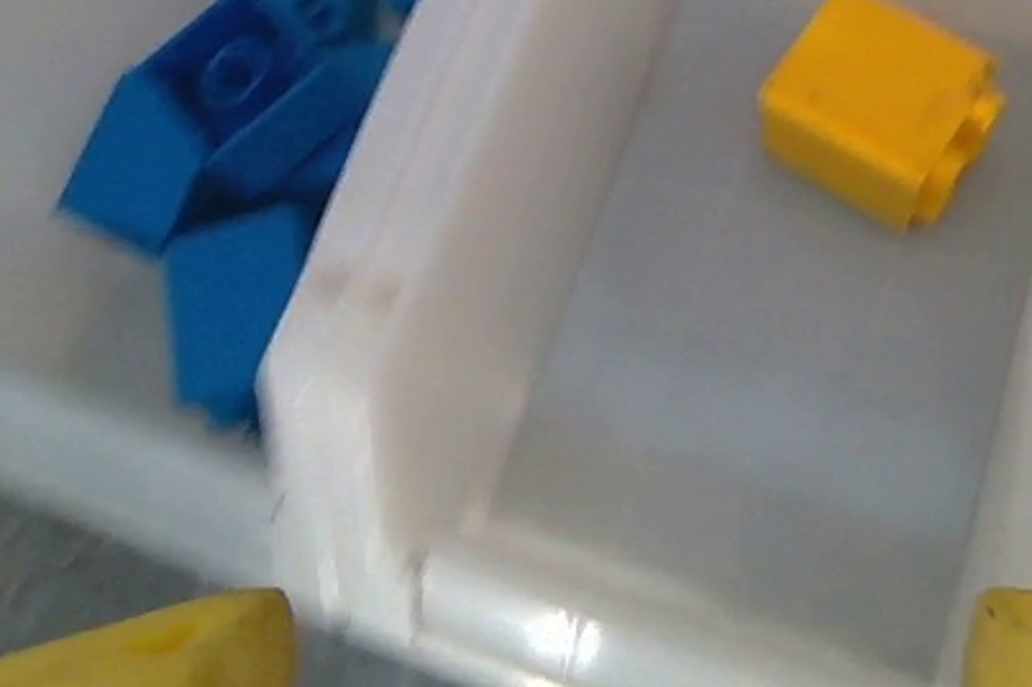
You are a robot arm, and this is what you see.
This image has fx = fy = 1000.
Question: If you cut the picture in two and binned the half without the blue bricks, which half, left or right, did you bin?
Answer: right

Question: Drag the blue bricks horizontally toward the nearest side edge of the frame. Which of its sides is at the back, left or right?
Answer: right

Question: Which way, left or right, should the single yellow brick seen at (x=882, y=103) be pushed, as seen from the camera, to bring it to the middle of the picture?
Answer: left

